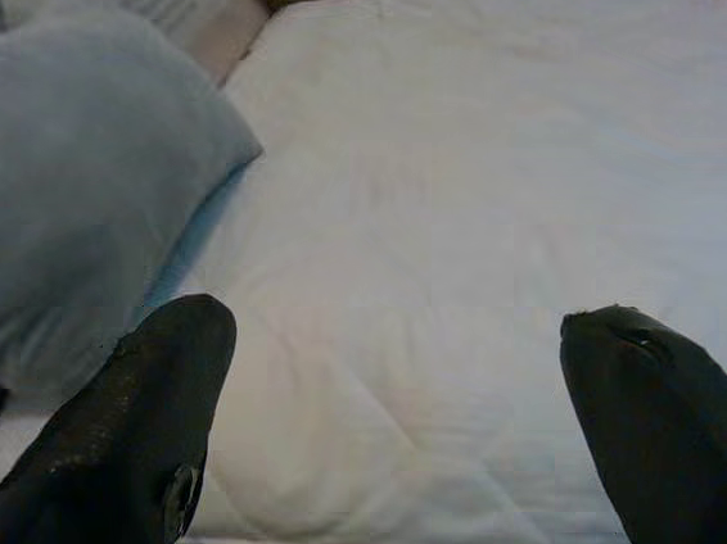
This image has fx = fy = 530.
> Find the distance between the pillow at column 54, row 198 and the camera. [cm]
35.2 cm
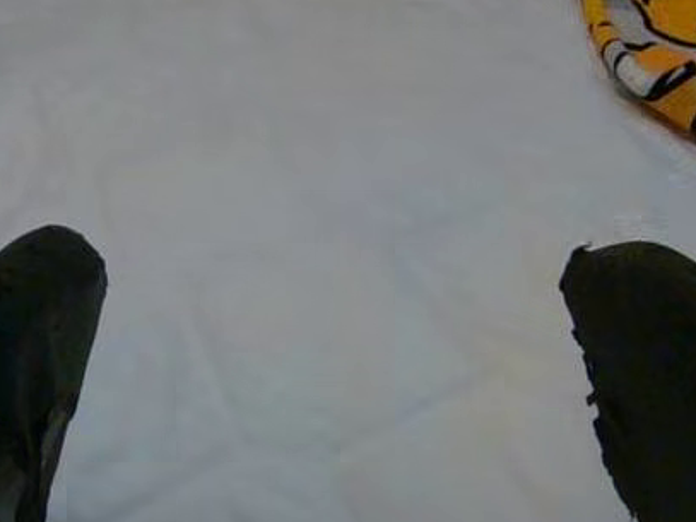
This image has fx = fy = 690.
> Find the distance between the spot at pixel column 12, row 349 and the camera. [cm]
7.0 cm
